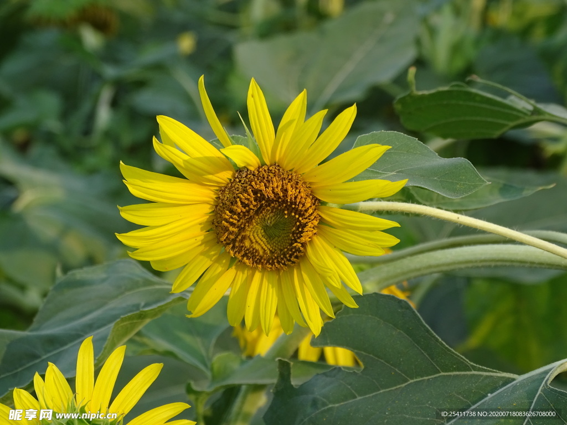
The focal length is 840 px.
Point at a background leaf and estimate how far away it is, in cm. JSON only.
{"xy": [420, 165], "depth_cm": 42.6}
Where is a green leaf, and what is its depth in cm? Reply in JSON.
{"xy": [486, 192], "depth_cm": 48.3}
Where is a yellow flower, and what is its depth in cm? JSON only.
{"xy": [259, 215], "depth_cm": 46.8}
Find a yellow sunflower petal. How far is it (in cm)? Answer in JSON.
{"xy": [356, 191], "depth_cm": 41.4}
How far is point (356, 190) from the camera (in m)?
0.414
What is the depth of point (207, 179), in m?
0.446
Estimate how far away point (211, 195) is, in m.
0.456
